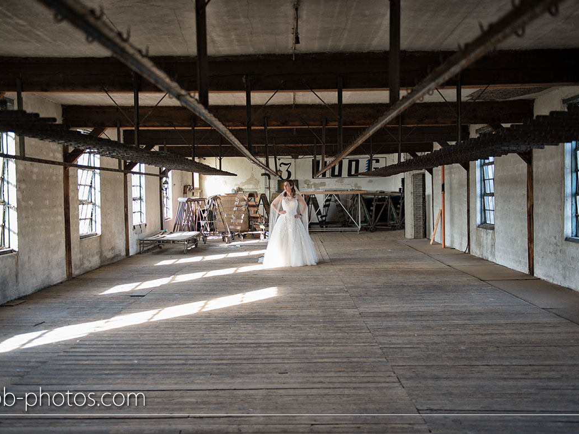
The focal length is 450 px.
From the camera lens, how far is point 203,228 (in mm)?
17693

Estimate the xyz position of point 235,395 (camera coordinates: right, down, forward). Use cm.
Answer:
(-40, 133, 338)

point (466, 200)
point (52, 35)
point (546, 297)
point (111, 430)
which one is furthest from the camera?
point (466, 200)

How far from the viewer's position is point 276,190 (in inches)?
830

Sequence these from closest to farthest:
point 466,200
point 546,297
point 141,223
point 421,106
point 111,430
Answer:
1. point 111,430
2. point 546,297
3. point 421,106
4. point 466,200
5. point 141,223

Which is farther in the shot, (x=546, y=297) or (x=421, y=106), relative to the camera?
(x=421, y=106)

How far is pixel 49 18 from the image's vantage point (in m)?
4.34

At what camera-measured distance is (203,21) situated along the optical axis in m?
3.28

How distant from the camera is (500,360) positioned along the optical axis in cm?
394

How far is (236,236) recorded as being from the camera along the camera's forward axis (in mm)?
16718

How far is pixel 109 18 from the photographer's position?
14.4 feet

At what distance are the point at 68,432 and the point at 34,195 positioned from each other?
5.49 meters

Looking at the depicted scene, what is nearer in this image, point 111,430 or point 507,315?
point 111,430

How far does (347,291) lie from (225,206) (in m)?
10.1

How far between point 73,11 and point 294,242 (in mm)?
8232

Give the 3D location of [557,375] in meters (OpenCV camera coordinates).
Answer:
(2.14, 1.27, 3.58)

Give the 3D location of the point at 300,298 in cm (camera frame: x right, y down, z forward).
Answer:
(17, 118, 656)

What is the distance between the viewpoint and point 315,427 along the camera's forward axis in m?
2.90

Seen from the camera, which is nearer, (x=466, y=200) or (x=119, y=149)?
(x=119, y=149)

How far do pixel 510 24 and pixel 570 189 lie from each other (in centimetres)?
627

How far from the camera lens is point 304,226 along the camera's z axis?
34.8ft

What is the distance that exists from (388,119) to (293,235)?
6151 mm

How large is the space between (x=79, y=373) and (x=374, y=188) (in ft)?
59.2
